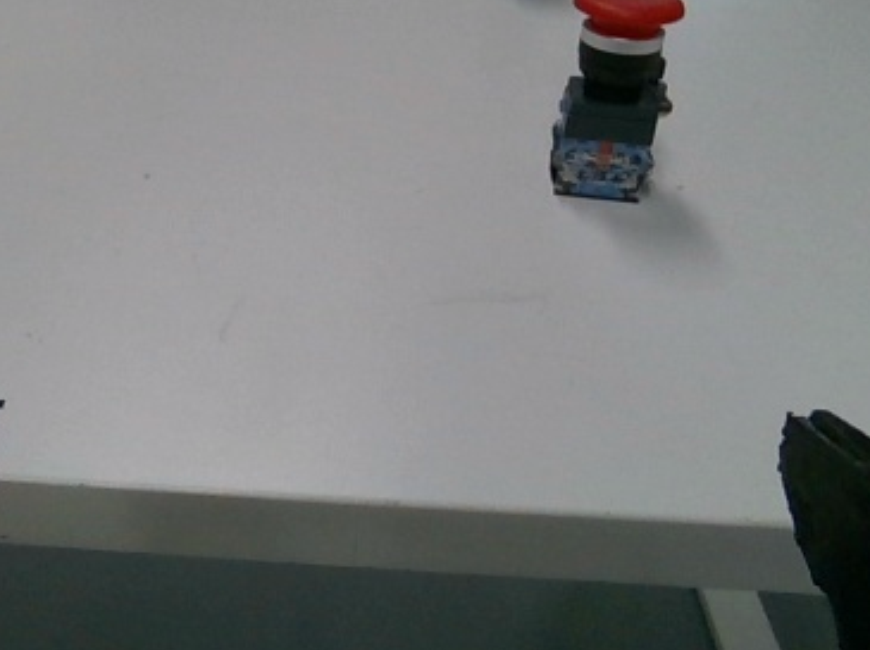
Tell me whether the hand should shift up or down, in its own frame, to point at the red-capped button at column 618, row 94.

Go down.

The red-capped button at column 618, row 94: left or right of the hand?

Pretty sure it's right.

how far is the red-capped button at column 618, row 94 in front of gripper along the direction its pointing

About 0.250 m along the axis.

